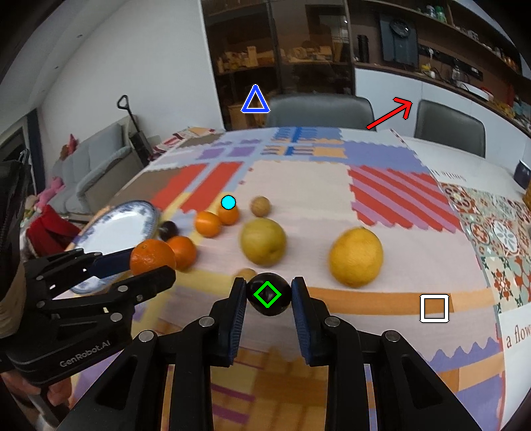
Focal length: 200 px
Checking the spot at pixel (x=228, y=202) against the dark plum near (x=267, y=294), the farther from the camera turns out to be the spot at pixel (x=228, y=202).
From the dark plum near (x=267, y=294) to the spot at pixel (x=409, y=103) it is 1240 mm.
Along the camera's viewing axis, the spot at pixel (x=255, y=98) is 1174 mm out.
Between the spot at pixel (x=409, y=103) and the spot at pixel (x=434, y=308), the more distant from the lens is the spot at pixel (x=409, y=103).
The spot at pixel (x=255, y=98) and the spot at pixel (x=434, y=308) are 1429 mm apart.
